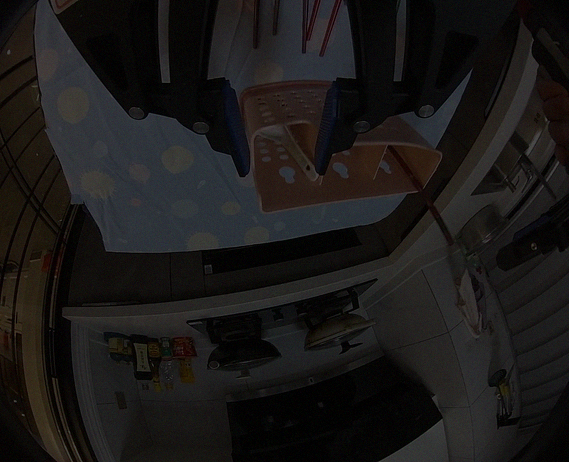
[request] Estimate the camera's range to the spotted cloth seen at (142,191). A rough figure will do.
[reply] 29 centimetres.
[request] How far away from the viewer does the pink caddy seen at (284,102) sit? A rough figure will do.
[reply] 19 centimetres.
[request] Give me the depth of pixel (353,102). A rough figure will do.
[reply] 7 centimetres.
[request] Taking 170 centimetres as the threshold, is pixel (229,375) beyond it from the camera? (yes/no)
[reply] No.
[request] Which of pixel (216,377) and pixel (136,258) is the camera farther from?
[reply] Pixel (216,377).
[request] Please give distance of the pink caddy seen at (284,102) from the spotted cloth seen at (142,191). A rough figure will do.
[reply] 25 centimetres.
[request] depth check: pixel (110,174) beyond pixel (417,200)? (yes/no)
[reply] No.
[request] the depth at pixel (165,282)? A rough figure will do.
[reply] 64 centimetres.
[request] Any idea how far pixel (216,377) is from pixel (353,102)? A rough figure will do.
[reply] 126 centimetres.
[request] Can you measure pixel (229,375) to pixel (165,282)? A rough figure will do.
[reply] 67 centimetres.
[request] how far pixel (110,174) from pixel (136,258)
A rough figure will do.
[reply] 56 centimetres.
